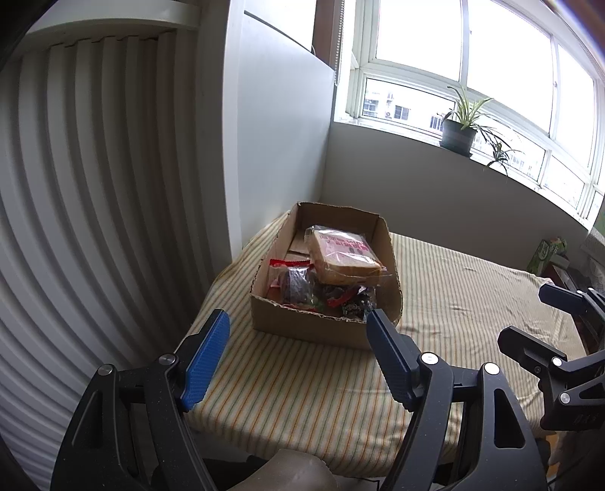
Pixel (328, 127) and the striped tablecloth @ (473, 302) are 70.9 cm apart.
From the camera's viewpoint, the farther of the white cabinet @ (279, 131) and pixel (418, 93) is pixel (418, 93).
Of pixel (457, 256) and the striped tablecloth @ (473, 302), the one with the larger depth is pixel (457, 256).
